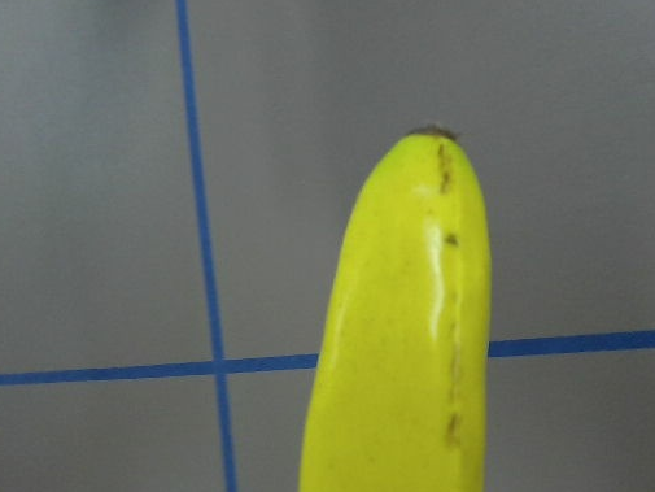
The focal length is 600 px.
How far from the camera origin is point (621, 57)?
0.346 meters

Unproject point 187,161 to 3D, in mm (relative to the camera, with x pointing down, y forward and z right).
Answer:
(-69, 495, -115)

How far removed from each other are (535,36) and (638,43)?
5.9 centimetres

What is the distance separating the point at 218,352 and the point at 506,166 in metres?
0.261

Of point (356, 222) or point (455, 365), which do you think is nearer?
point (455, 365)

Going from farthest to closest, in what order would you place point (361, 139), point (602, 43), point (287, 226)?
point (287, 226)
point (361, 139)
point (602, 43)

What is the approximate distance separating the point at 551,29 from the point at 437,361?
0.309 meters

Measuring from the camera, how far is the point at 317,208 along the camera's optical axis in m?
0.440

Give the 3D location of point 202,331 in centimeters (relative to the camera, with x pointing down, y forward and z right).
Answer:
(6.9, 48.4, -10.1)

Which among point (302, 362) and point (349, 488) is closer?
point (349, 488)

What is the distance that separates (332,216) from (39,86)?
33.9 centimetres

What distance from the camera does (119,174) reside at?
0.531 metres

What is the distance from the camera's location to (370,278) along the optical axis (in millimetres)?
138

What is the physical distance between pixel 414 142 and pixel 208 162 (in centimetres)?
35.5

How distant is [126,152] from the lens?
528 millimetres

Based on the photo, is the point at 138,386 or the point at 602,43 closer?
the point at 602,43

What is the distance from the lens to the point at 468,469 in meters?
0.124

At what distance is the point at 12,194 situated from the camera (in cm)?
59.5

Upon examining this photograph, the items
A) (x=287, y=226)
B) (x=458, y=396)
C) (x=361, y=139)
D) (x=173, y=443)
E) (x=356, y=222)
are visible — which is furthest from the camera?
(x=173, y=443)

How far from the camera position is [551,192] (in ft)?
1.189

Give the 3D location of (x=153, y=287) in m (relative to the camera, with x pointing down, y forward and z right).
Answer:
(0.035, 0.511, -0.148)

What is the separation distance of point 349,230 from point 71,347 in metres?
0.475

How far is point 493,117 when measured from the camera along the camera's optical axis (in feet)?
1.249
